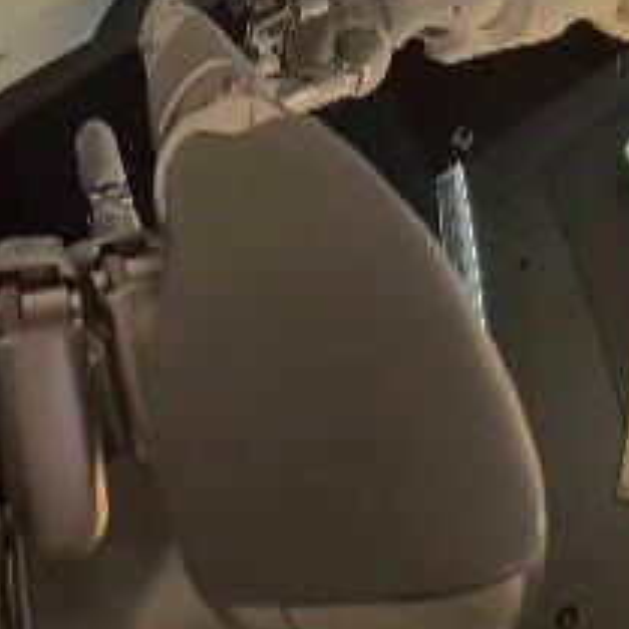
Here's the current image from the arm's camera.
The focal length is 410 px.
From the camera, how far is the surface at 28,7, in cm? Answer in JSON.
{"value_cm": 16}
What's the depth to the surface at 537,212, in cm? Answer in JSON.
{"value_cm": 217}
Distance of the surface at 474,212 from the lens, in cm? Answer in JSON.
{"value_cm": 252}
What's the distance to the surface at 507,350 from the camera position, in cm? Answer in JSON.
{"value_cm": 194}
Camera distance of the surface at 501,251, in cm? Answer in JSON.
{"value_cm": 224}
